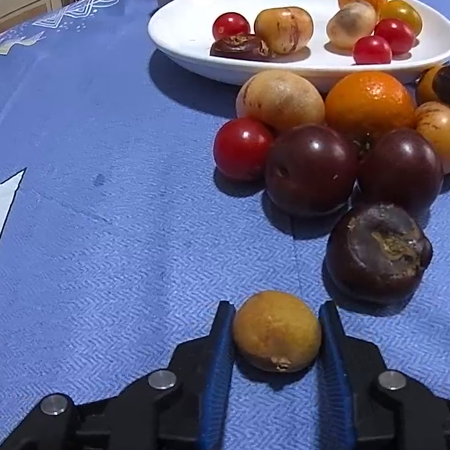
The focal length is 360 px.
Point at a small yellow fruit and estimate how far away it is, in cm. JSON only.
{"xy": [276, 332], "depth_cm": 10.3}
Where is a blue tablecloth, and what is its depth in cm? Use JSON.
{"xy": [59, 202], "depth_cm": 17.2}
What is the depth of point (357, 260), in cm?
12.3
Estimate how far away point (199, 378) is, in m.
0.08
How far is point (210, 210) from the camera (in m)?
0.16
